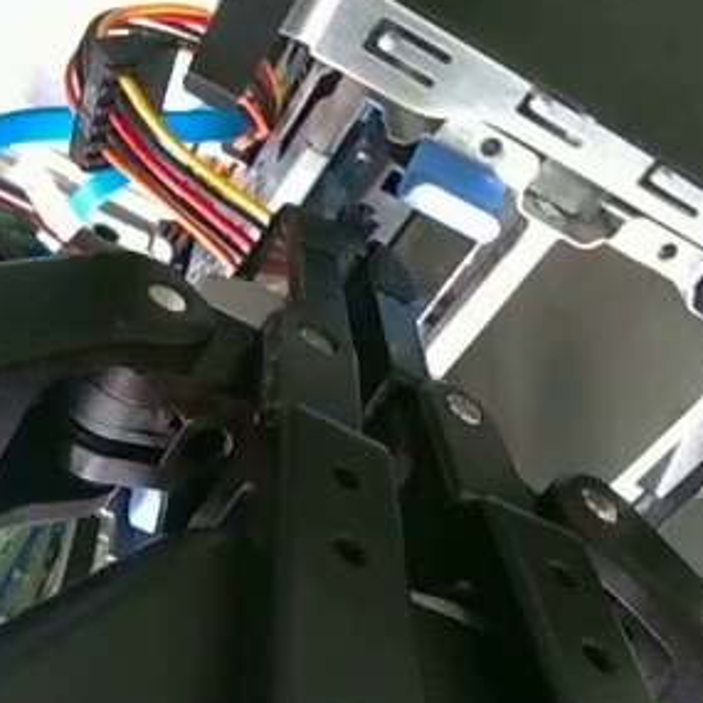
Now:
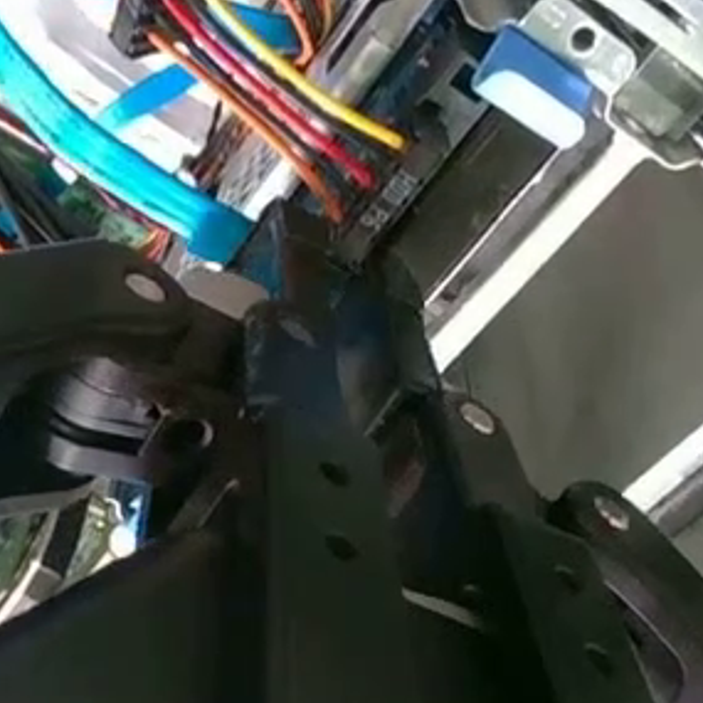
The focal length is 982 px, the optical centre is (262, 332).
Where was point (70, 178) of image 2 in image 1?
[53, 245]
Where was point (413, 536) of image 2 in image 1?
on the gripper
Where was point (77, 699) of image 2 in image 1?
on the gripper
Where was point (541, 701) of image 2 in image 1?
on the gripper
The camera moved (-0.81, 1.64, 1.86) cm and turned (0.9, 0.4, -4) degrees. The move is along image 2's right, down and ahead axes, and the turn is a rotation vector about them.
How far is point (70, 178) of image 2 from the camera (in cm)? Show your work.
Match in image 1: (53, 245)
Lens distortion: small
With the camera's turn undone = (53, 245) rotated by (-0.9, -0.4, 4) degrees = (52, 246)
Shift in y = 246 - 178 = 68 px
Pixels from centre = 246 - 332 = -86 px
Depth = (focal length * move down - pixels from centre * move ahead) / shift = (982 * 1.64 - (-86) * 1.86) / 68 = (1610.48 - (-159.96)) / 68 = 1770.44 / 68 = 26.0 cm
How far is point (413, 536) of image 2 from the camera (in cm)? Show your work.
Match in image 1: it moves with the camera, so can't triangulate
Depth by eye: about 11.7 cm
